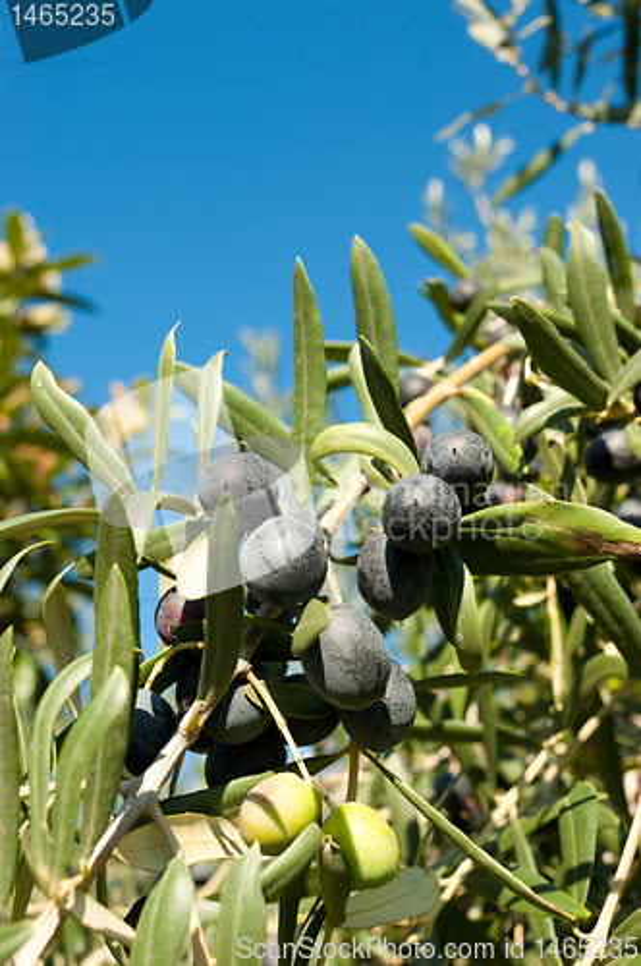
the cluster of olives @ (423, 522) or the unripe olive @ (363, 843) larger	the cluster of olives
depth order the sunlit leaf @ (82, 762) vs the stem @ (286, 737) - farther	the stem
larger physical object the green leaf @ (116, 740) or the stem @ (286, 737)	the green leaf
